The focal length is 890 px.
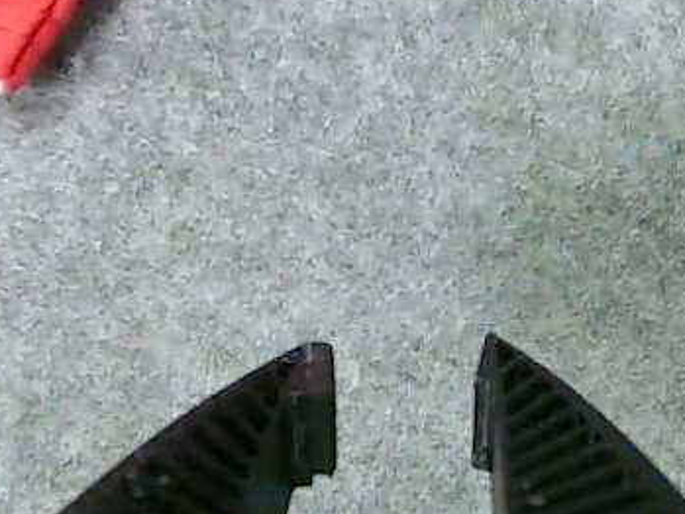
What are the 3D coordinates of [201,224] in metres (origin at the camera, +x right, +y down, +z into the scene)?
(-0.030, -0.007, 0.192)

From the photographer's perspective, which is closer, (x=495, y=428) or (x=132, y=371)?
(x=495, y=428)

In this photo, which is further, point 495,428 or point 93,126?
point 93,126

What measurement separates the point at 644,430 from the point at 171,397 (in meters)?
0.104

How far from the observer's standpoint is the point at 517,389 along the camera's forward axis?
120 millimetres

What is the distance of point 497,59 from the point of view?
190 millimetres

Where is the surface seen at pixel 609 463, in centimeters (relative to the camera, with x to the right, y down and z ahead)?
(3.0, 2.4, 10.3)

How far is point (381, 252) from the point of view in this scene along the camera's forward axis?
0.634 ft

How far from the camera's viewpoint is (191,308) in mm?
194

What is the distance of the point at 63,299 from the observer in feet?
0.633

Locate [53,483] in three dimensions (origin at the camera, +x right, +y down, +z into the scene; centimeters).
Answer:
(-6.2, 4.8, 19.6)

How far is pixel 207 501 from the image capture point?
0.098m

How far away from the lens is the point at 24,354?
0.636 ft

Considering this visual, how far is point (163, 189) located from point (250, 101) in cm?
2.6

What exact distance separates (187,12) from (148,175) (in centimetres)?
3.6

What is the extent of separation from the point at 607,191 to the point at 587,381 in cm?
4.2

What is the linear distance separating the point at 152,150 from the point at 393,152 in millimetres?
52

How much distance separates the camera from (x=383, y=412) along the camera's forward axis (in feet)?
0.644

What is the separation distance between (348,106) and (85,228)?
0.062m

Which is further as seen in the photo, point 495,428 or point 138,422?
point 138,422

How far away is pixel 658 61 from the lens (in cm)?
19.1
